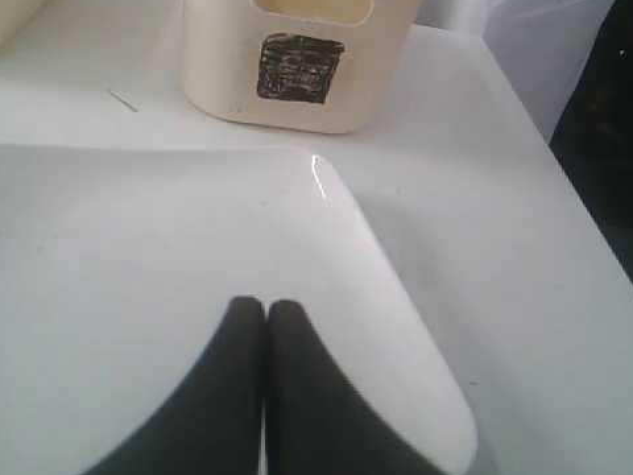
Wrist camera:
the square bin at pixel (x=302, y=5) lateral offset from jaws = right: 0.034 m
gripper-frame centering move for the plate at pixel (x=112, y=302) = left: 0.076 m, down: 0.109 m
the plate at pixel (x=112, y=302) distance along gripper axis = 0.188 m
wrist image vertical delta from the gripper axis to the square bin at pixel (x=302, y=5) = up: 0.013 m
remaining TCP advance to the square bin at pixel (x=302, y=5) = 0.431 m
